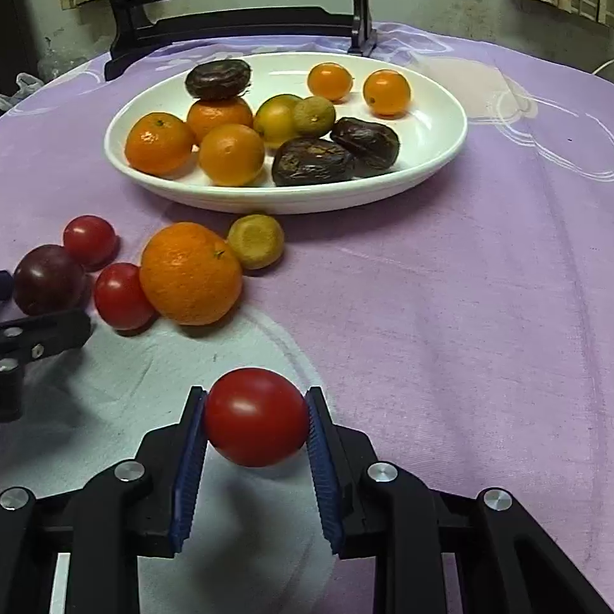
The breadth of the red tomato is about three centimetres.
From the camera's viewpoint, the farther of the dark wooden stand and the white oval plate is the dark wooden stand.
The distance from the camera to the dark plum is seventeen centimetres.
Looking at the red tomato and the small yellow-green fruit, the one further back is the small yellow-green fruit.
